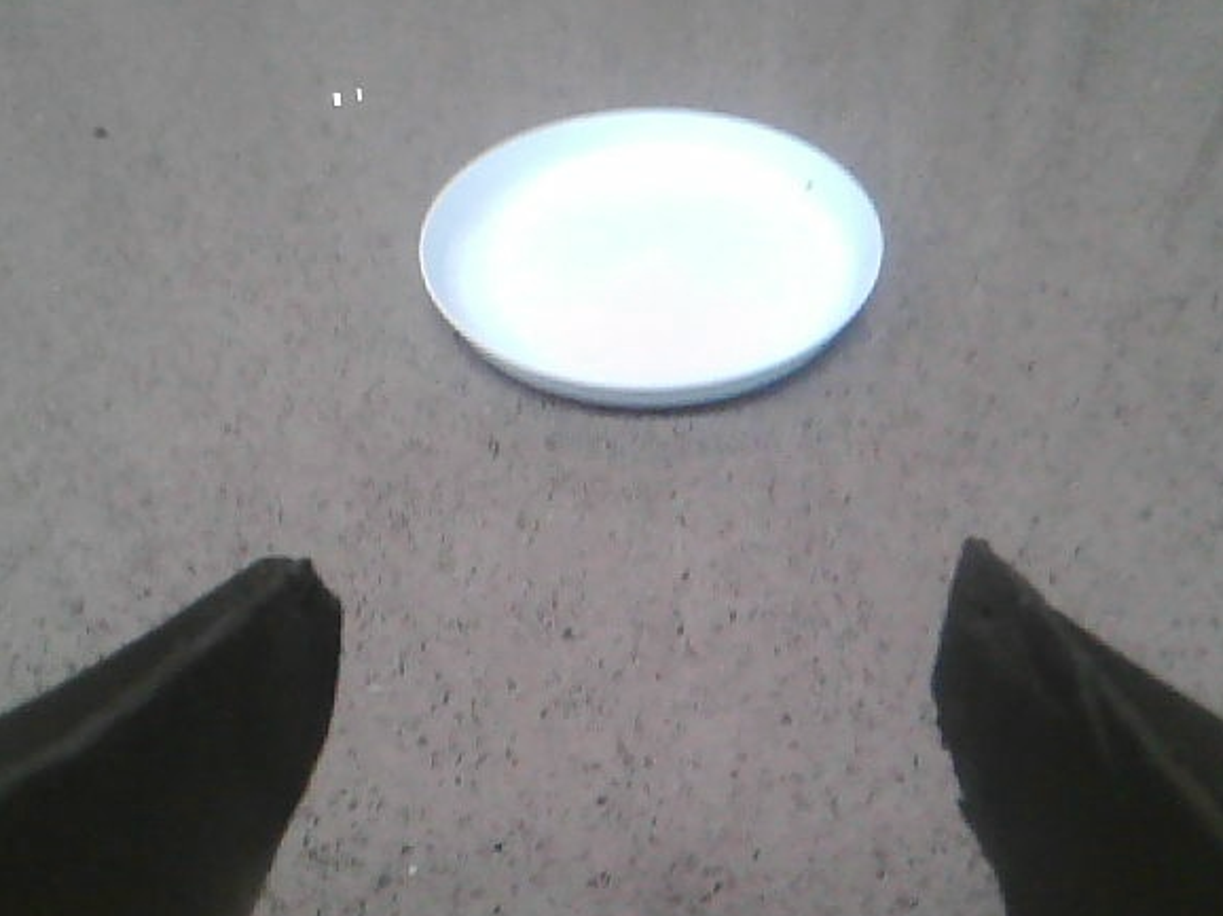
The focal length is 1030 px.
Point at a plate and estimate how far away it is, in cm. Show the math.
Pixel: (642, 259)
Edges: (422, 258), (881, 258)
Apparent size = 881 - 422 = 459 px
Physical size ~ 18.0 cm
Depth = focal length * physical size / apparent size = 1030 * 18.0 / 459 = 40.4 cm
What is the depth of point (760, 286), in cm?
41.9
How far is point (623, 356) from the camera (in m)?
0.39
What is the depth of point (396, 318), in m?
0.41
